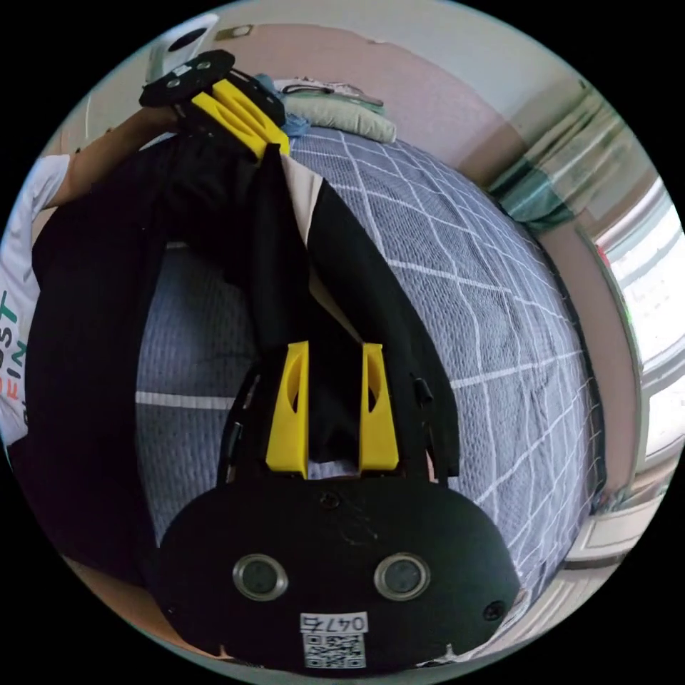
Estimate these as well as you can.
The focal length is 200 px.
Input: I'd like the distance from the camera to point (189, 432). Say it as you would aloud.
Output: Thirteen centimetres.
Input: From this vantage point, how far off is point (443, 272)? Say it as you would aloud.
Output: Twenty-eight centimetres.
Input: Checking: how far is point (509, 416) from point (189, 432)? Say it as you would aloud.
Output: Forty-three centimetres.
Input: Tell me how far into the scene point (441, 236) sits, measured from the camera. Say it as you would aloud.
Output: Thirty-three centimetres.
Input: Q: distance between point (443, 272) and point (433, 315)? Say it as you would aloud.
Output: Ten centimetres.
